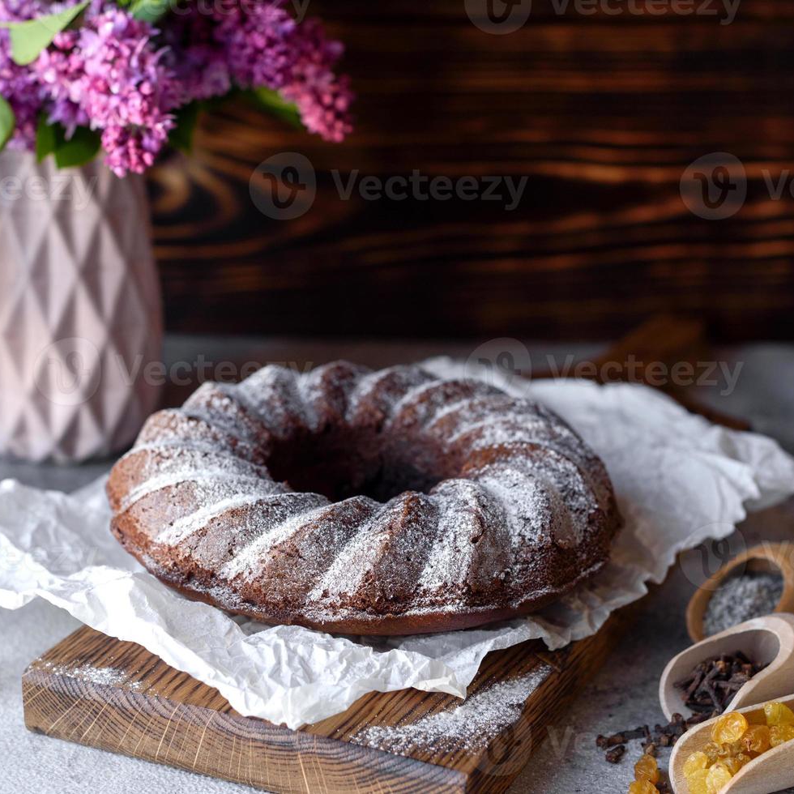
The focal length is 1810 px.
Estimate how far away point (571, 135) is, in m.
1.169
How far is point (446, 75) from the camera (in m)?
1.151
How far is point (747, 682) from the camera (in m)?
0.728
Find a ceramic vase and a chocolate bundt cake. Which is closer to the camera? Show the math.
Ceramic vase: at (53, 310), depth: about 94.0 cm
Chocolate bundt cake: at (364, 501), depth: about 76.8 cm
Compare the depths: 76.8 < 94.0
Closer: chocolate bundt cake
